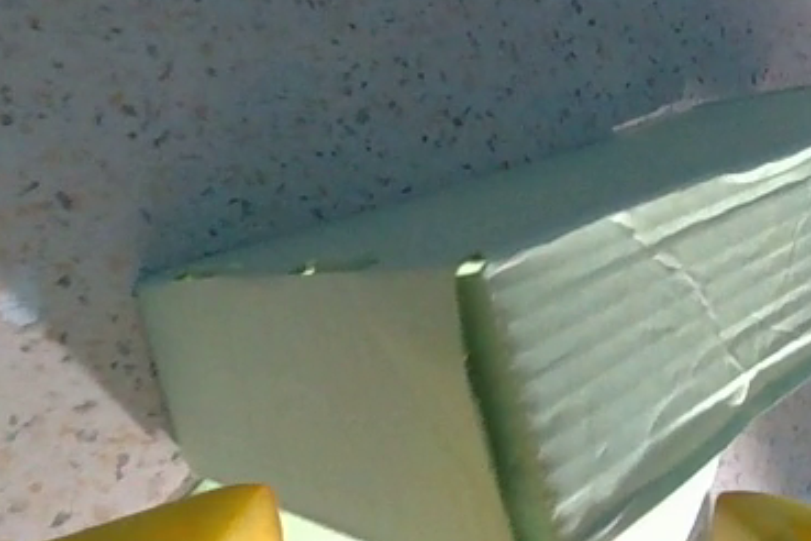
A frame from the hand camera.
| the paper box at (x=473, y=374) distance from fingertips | 17 millimeters. |
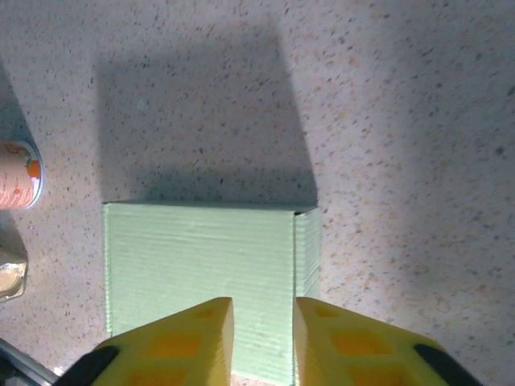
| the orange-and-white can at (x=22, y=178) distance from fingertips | 314 millimeters. |
